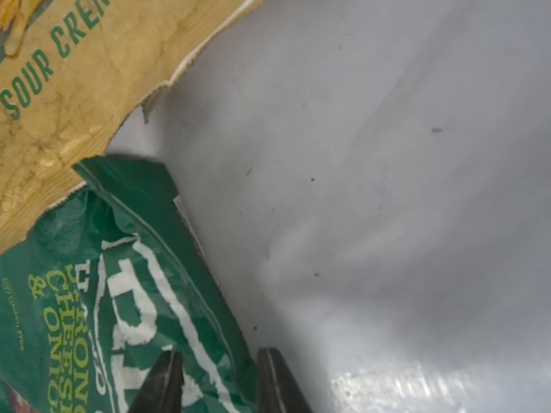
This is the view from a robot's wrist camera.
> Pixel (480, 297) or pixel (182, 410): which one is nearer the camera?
pixel (480, 297)
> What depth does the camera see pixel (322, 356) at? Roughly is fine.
0.12 meters
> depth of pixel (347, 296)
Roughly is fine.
0.11 meters
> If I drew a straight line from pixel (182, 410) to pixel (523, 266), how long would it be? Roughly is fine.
0.11 meters
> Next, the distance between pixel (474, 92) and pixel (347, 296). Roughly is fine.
0.06 meters
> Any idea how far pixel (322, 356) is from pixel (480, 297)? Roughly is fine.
0.05 meters
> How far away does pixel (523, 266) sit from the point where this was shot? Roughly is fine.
0.09 meters
